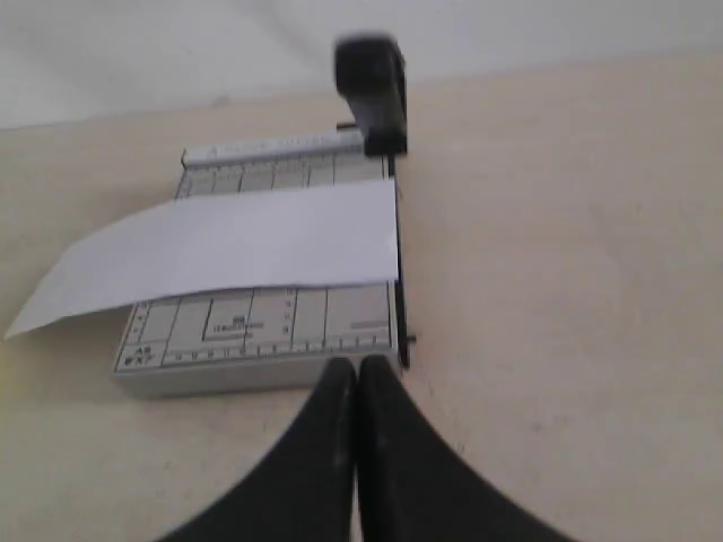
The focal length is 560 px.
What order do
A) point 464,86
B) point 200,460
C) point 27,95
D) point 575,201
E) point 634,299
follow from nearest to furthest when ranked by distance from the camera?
point 200,460 < point 634,299 < point 575,201 < point 464,86 < point 27,95

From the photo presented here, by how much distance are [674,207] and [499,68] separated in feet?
0.811

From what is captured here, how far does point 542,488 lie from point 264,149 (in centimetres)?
32.7

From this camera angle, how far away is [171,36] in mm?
576

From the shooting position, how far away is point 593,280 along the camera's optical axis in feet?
1.240

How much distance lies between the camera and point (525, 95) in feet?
1.796

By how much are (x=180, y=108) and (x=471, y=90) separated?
0.327 metres

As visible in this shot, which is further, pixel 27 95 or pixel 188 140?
pixel 27 95

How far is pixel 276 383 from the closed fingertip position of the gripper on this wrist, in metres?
0.242

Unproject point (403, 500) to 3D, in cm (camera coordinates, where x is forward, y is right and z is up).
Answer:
(6.7, 0.5, -3.0)

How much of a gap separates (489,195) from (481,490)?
1.316 feet

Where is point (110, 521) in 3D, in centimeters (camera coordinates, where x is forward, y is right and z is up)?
(32.1, -14.3, -15.6)

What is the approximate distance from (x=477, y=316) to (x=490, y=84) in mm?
298

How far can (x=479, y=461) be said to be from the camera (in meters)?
0.307

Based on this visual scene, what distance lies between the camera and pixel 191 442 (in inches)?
13.61

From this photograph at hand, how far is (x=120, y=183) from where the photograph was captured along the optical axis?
1.821ft

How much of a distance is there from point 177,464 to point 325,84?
41.7 centimetres

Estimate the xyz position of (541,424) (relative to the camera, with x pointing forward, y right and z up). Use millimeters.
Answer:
(315, 102, -99)

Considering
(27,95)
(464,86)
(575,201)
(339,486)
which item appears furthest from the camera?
(27,95)

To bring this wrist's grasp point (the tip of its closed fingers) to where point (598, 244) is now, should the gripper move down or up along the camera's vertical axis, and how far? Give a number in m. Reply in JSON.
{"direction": "up", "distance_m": 0.035}

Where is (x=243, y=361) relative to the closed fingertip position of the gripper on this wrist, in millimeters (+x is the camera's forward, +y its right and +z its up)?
(215, -69, -36)

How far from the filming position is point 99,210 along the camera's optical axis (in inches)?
20.82

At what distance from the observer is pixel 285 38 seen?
57.1 centimetres

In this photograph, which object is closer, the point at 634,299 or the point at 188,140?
the point at 634,299

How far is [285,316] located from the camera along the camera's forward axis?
1.157ft

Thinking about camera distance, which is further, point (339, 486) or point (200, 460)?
point (200, 460)

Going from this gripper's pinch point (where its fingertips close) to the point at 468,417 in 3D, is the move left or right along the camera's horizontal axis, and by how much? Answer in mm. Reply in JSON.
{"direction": "right", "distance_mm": 63}
